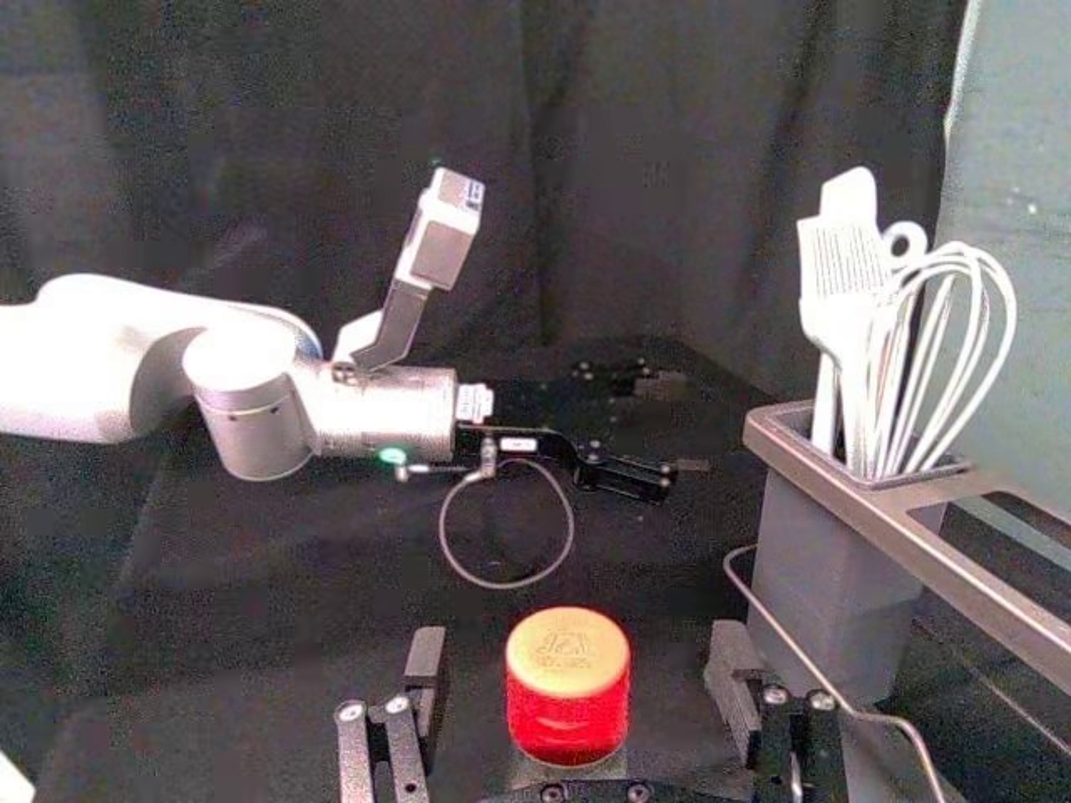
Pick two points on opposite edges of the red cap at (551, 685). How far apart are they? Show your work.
Real size ~ 2.9 cm
Edge pixels: (506, 685), (631, 685)
Size in pixels = 631 - 506 = 125 px
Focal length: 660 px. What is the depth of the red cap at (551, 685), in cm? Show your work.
Distance from the camera = focal length * real size / size in pixels = 660 * 2.9 / 125 = 15.3 cm
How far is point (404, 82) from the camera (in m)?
0.696
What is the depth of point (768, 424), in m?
0.281
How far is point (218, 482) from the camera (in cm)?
56.5
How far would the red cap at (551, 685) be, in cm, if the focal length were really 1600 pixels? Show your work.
Distance from the camera = focal length * real size / size in pixels = 1600 * 2.9 / 125 = 37.1 cm
